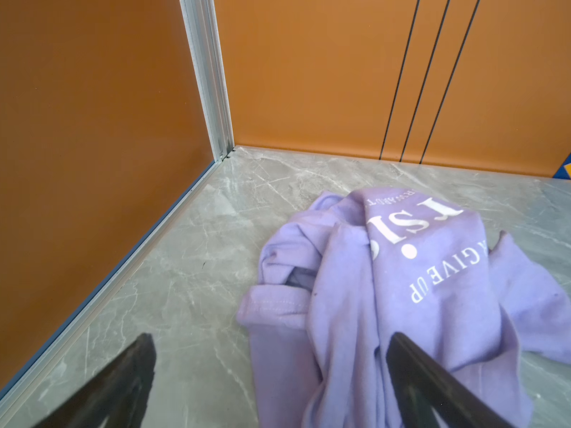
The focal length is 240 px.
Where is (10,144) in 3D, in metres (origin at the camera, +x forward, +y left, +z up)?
(0.206, 0.252, 0.059)

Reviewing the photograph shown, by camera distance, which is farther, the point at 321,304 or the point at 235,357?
the point at 235,357

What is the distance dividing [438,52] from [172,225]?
0.464 meters

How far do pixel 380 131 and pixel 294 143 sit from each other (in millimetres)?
170

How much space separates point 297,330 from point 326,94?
38.6 cm

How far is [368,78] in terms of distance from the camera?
16.25 inches

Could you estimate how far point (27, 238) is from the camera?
23.0 cm

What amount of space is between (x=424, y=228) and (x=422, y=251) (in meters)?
0.022

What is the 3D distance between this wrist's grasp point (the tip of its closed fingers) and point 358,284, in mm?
110

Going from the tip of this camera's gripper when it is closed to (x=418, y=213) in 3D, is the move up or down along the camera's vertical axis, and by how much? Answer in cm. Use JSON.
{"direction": "up", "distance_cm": 5.0}

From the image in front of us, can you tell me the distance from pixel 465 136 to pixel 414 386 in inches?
18.65

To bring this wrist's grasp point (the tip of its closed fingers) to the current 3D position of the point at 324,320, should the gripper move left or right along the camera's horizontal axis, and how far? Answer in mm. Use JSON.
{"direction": "right", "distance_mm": 34}

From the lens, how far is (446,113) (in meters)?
0.416

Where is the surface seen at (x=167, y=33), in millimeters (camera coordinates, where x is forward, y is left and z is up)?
(359, 183, 262)

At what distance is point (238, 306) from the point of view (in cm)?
24.8

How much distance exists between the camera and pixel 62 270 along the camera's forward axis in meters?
0.266

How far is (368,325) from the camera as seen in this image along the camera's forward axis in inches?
6.85

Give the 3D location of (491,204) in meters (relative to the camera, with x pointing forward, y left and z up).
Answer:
(0.354, -0.291, 0.013)

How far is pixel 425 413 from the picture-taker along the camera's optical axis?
8.3cm

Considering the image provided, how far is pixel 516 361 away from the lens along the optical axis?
0.474 feet

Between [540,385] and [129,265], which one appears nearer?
[540,385]

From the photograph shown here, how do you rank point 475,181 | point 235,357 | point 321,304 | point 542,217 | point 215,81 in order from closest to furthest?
point 321,304
point 235,357
point 542,217
point 475,181
point 215,81

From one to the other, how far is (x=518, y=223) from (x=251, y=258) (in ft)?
1.137

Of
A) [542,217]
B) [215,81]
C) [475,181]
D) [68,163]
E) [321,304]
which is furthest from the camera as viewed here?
[215,81]

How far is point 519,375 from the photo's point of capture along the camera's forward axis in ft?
0.457

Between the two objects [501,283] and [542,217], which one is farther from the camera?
[542,217]

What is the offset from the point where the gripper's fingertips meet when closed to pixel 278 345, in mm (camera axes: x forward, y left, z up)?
(126, 1, -63)
